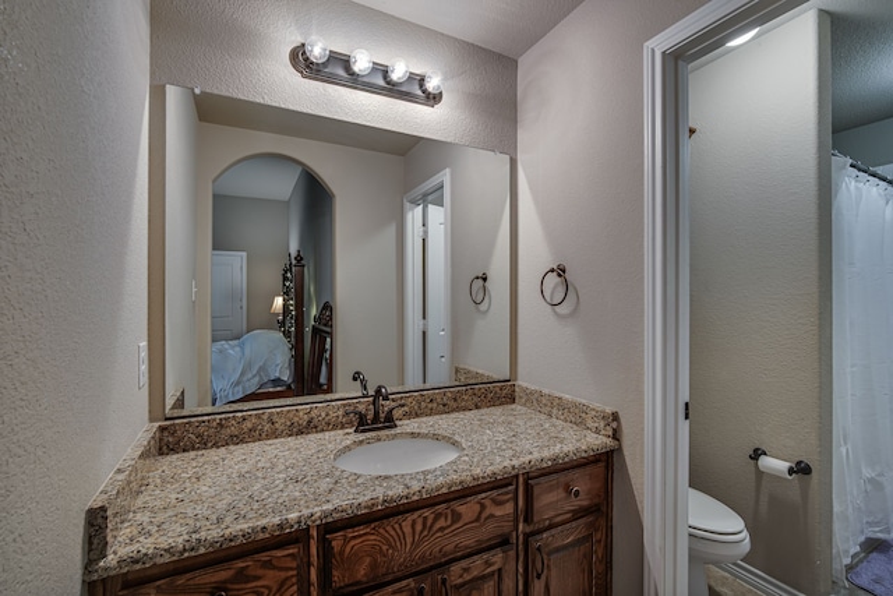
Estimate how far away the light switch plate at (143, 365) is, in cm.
115.0
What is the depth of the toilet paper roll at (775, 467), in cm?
183.6
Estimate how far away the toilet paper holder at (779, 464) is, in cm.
177.8
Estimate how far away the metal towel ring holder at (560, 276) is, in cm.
165.2
